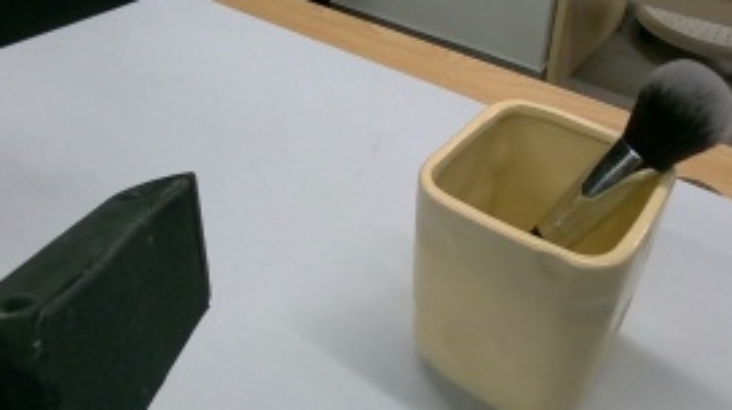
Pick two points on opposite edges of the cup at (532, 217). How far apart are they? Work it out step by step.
Real span ≈ 12.8 cm
Endpoints: (468, 393), (570, 116)
Apparent span = √((570 − 468)² + (393 − 116)²) = 295 px
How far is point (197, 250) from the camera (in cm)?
8.2
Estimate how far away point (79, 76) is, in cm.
48.0
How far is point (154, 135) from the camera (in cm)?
41.8
